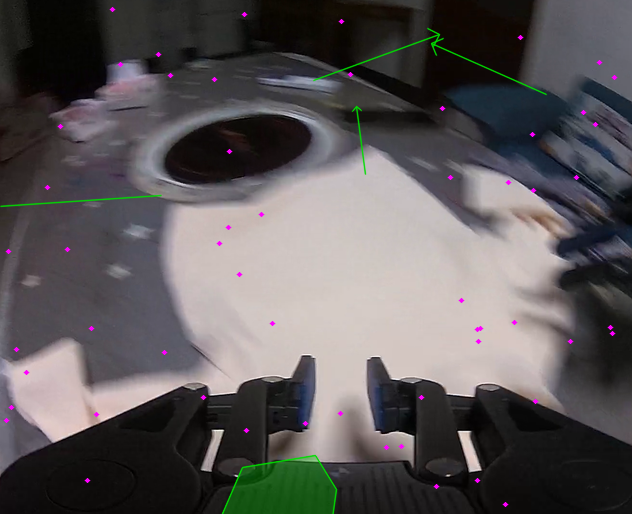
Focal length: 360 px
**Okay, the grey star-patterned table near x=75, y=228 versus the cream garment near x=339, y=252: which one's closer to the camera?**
cream garment

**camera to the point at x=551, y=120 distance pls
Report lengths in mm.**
1242

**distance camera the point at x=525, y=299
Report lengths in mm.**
272

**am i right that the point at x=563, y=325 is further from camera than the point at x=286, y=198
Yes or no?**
no

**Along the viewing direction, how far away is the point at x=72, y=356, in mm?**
226

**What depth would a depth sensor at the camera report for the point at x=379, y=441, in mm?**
196

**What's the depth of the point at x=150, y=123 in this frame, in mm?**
587

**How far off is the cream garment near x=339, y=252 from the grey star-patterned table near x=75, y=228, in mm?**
320

